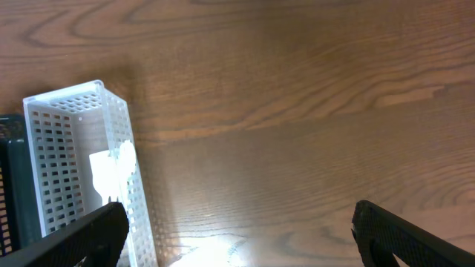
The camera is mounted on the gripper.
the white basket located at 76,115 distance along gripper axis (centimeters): 33.1
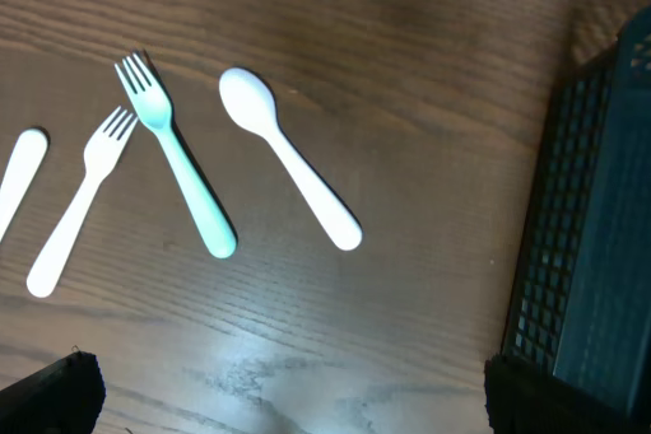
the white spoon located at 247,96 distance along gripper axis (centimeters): 24.3
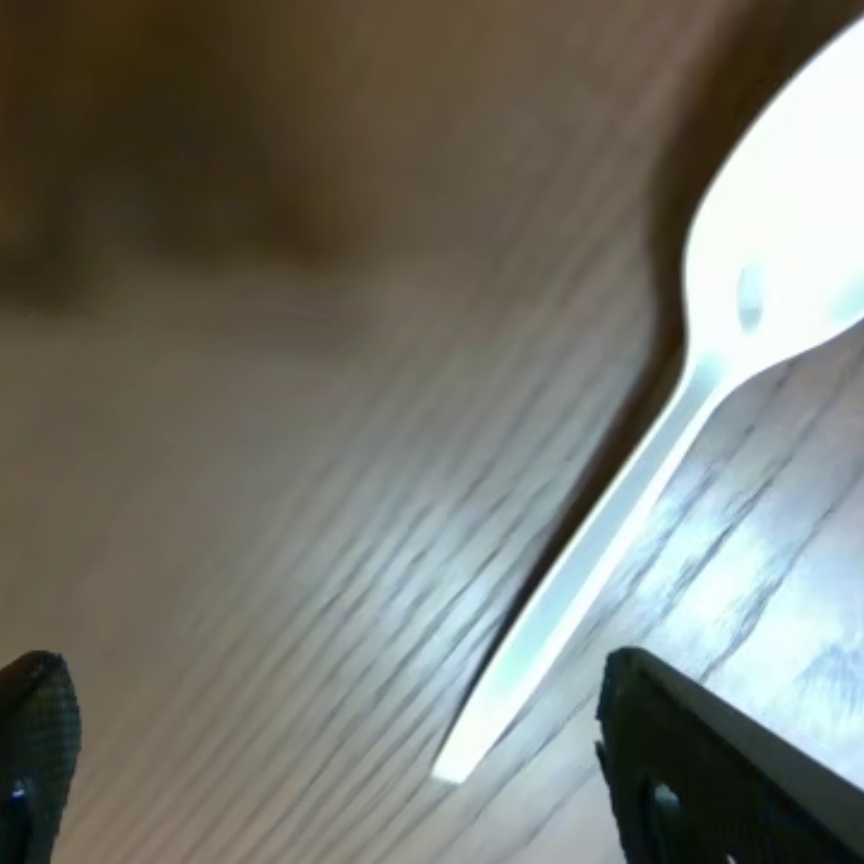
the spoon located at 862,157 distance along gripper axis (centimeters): 5.7
